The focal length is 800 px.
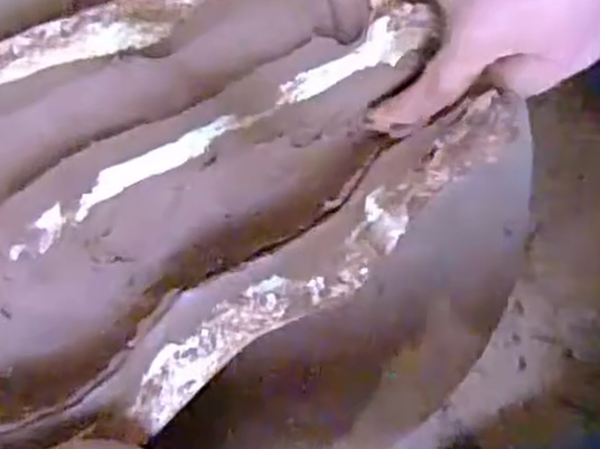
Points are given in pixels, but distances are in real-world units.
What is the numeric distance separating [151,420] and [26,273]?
0.326 feet

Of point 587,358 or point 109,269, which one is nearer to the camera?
point 109,269

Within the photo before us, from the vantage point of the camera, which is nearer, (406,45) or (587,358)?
(406,45)

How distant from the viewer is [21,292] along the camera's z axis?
0.411 meters

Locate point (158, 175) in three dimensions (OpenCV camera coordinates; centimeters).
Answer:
(-7.3, -2.6, 41.2)

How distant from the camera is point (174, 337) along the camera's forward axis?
39.2cm

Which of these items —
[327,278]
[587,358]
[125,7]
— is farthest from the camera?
[587,358]

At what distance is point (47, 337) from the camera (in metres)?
0.418

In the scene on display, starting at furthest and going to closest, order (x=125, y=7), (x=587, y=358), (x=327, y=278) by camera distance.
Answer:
1. (x=587, y=358)
2. (x=125, y=7)
3. (x=327, y=278)

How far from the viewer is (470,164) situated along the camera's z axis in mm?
429

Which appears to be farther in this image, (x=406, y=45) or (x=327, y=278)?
(x=406, y=45)

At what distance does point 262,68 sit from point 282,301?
0.136 meters

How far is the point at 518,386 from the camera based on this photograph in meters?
0.710

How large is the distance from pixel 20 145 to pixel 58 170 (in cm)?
3.6

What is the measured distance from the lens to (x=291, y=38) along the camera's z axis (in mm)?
452

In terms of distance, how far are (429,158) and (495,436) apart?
35.8 cm

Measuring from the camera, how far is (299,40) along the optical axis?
45.3 cm

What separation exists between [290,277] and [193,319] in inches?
2.04

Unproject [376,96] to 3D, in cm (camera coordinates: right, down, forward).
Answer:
(4.3, -7.1, 44.7)

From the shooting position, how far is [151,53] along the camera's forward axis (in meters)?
0.439

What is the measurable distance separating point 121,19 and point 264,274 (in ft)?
0.539

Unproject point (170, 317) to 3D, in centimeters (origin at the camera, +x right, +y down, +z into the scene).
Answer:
(-6.3, 4.5, 39.4)

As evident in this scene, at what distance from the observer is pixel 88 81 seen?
430 mm
